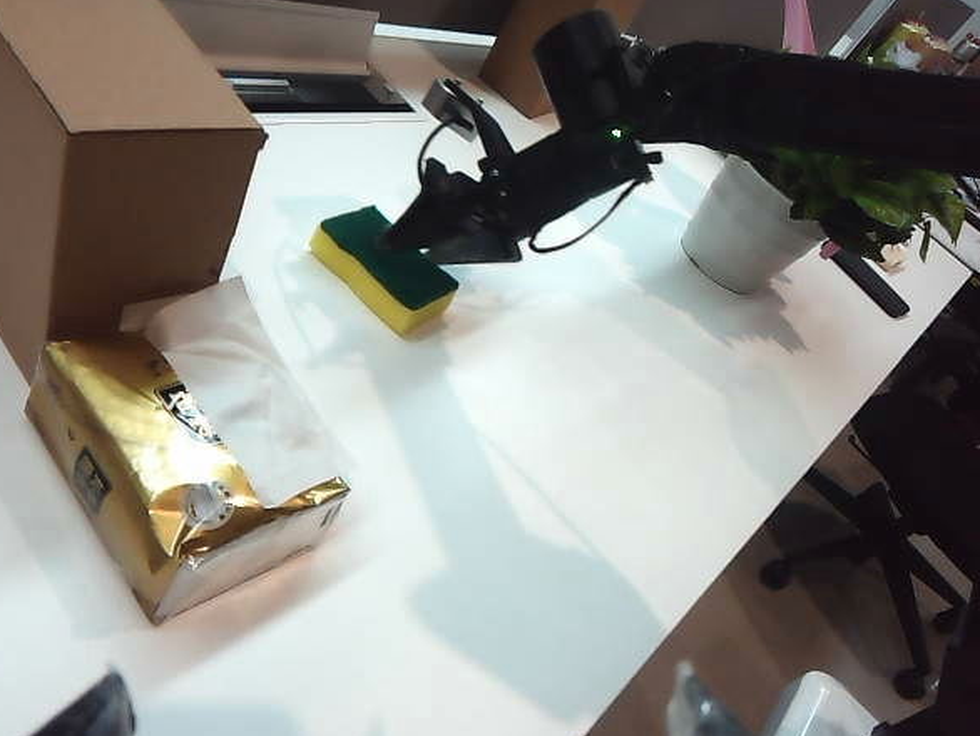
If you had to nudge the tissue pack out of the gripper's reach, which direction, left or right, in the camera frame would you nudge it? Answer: left
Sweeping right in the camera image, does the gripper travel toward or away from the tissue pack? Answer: away from
